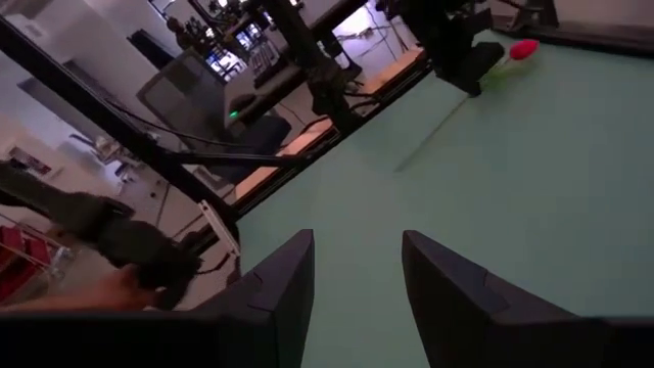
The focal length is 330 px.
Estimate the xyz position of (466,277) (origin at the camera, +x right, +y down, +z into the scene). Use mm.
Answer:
(30, 20, 72)

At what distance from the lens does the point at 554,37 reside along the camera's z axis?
0.580 metres

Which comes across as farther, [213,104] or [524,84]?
[213,104]

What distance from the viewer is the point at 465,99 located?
2.038 ft

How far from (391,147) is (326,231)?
208mm

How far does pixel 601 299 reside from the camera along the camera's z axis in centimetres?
31.7

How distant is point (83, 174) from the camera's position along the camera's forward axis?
4.838 m

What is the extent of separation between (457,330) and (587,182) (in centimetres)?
43.3

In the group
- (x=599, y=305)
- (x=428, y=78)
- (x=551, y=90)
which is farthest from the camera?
(x=428, y=78)

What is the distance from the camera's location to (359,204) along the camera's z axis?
60.1 centimetres

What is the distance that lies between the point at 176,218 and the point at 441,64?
11.007ft

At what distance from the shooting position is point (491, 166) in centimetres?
49.2

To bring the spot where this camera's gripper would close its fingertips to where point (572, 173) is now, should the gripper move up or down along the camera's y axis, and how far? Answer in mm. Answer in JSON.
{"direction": "up", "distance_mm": 35}

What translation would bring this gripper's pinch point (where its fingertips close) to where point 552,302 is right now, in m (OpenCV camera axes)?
(0.218, 0.101, 0.229)

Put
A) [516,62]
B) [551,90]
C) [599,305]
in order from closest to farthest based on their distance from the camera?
[599,305]
[551,90]
[516,62]

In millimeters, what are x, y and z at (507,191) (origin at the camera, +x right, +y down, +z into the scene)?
(241, 7, 449)

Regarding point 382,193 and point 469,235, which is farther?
point 382,193

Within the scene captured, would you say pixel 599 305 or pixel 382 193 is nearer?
pixel 599 305

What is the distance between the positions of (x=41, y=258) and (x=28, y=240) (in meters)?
0.344

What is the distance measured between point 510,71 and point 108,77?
5468mm

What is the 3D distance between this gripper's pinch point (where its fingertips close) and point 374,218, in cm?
45.5

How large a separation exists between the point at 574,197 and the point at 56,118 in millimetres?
6210

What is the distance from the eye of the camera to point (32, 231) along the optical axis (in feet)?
14.652

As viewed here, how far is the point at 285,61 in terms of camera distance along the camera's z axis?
1.272m

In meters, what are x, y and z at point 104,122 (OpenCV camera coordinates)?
(-0.424, -0.120, 0.620)

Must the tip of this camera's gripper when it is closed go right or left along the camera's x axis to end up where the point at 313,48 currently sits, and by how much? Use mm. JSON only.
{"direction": "left", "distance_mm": 44}

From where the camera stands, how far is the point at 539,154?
458 millimetres
